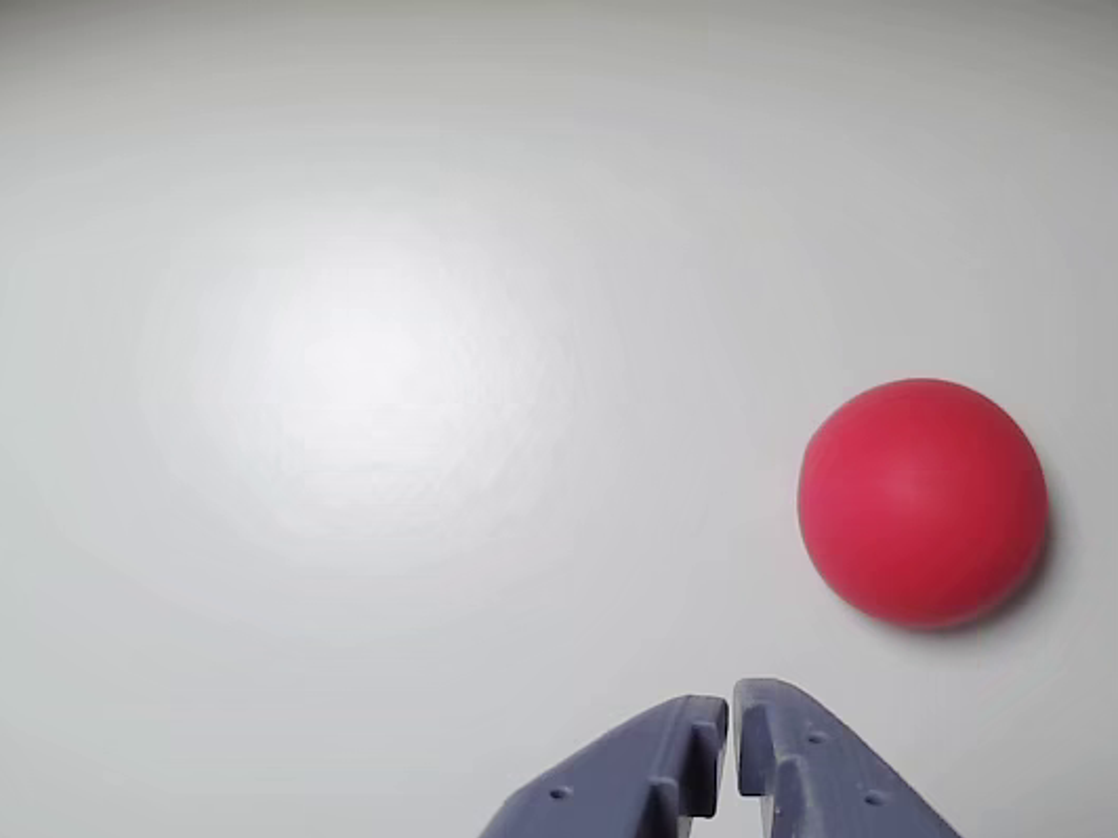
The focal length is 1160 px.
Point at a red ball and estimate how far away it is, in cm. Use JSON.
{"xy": [921, 484], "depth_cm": 24.6}
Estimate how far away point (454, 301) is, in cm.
30.3
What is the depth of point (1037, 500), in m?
0.253
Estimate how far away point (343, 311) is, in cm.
30.2
